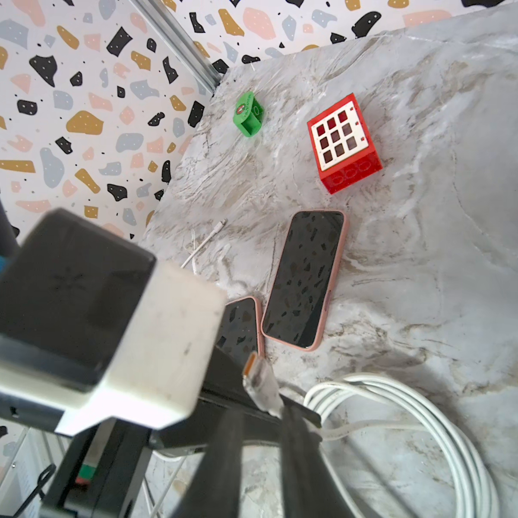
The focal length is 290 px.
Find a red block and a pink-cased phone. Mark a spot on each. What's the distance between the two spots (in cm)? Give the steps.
Red block: pixel (347, 159), depth ~ 32.0 cm
Pink-cased phone: pixel (344, 227), depth ~ 31.8 cm
Gap across the image ~ 7.1 cm
Depth gap = 32.0 - 31.8 = 0.2 cm
Total distance = sqrt(gap across the image**2 + depth gap**2) = sqrt(7.1**2 + 0.2**2) = 7.1 cm
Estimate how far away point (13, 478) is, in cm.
54.7
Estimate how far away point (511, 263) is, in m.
0.230
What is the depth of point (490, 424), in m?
0.205
